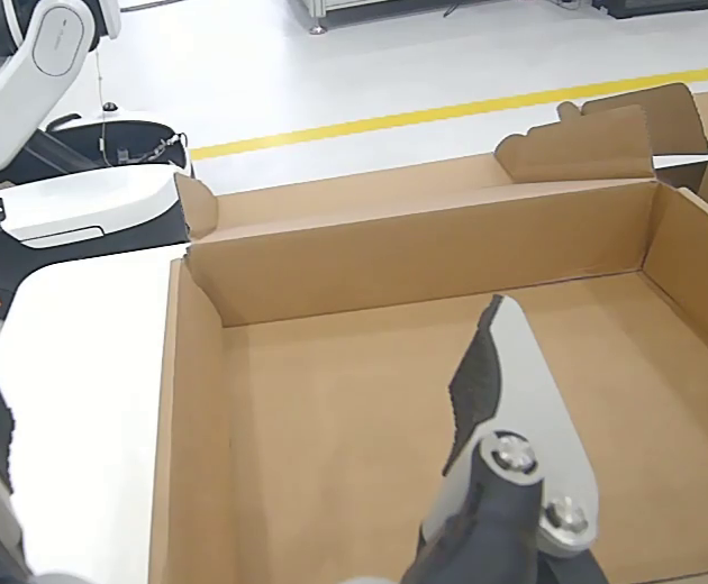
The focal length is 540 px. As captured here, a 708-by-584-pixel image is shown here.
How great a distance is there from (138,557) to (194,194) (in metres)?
0.31

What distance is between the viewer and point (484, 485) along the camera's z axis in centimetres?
8.8

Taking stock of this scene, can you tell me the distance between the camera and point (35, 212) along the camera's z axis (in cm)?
113.3

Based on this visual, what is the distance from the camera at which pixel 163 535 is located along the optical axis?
20.8 cm

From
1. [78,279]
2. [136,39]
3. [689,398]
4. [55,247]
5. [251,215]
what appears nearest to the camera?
[689,398]

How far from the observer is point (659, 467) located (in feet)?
1.01

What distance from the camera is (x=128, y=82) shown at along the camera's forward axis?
242.9 cm

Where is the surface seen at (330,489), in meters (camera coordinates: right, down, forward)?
(-0.012, 0.104, 0.293)

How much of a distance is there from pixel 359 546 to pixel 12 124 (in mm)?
1279

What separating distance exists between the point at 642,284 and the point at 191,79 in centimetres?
243.6

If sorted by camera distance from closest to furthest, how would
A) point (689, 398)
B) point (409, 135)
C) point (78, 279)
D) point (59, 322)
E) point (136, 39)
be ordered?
point (689, 398)
point (59, 322)
point (78, 279)
point (409, 135)
point (136, 39)

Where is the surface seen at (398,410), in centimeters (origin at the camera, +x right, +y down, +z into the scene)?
(2.5, 6.9, 33.1)

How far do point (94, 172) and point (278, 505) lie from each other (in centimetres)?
122.6

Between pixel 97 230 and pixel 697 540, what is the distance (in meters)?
1.19

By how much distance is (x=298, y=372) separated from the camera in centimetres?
35.2

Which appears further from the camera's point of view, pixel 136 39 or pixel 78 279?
pixel 136 39

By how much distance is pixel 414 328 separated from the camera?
38.0 cm

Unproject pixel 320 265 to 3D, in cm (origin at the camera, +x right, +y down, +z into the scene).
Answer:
(-2.2, -1.8, 37.0)

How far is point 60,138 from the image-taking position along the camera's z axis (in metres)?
1.39

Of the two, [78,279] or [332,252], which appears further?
[78,279]

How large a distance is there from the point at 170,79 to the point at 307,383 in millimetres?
2501

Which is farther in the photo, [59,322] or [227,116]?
[227,116]

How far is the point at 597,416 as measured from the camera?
33.0 cm
